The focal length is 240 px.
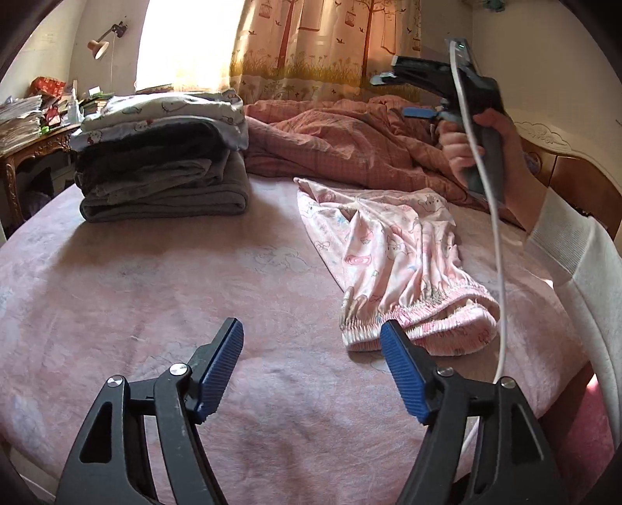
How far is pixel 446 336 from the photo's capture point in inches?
6.30

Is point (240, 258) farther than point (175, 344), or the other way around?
point (240, 258)

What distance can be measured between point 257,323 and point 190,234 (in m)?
0.17

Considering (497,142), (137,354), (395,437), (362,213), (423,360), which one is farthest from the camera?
(362,213)

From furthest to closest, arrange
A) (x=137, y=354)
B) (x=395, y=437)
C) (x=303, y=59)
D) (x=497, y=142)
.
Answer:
(x=303, y=59) > (x=497, y=142) > (x=137, y=354) > (x=395, y=437)

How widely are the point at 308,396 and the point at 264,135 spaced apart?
514 millimetres

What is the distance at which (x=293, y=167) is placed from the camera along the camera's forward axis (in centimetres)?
50.9

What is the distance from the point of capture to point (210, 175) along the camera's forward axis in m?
0.31

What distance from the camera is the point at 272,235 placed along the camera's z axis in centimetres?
29.8

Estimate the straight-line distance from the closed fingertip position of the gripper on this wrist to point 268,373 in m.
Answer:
0.05

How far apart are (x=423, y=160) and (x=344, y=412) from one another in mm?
637

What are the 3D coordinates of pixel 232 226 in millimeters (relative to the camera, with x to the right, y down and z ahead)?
(-105, -45, 309)

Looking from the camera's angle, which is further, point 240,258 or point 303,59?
point 303,59

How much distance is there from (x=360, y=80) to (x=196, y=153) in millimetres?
1298

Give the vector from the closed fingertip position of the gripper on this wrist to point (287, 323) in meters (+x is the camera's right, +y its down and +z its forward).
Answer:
(-0.018, 0.016, 0.053)

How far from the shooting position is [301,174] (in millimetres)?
515

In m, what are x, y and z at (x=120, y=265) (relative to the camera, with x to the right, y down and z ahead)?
(-0.211, 0.006, 0.204)

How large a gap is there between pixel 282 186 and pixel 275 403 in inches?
15.75

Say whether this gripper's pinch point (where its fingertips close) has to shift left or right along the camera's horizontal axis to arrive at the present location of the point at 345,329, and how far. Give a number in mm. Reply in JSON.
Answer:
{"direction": "right", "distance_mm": 28}

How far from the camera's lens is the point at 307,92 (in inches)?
43.82

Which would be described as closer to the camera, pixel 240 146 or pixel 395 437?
pixel 395 437

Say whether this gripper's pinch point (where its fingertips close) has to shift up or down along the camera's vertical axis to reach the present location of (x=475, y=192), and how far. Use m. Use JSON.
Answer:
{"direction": "up", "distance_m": 0.104}

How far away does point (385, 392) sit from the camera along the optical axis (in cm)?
13.8

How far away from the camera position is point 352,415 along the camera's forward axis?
124mm

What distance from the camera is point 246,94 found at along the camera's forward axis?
1.06 m

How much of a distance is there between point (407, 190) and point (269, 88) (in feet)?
3.56

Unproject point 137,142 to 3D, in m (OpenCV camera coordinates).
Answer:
(-0.241, -0.164, 0.239)
